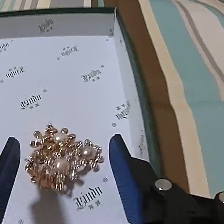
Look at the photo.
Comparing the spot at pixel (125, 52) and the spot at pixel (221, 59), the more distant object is the spot at pixel (221, 59).
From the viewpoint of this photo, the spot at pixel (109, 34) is 23.7 cm away.
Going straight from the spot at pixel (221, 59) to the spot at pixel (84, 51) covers 15.9 cm.
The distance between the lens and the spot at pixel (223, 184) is 14.5 cm.
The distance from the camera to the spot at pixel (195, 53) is 23.5 cm.
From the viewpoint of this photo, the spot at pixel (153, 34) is 24.5 cm away.
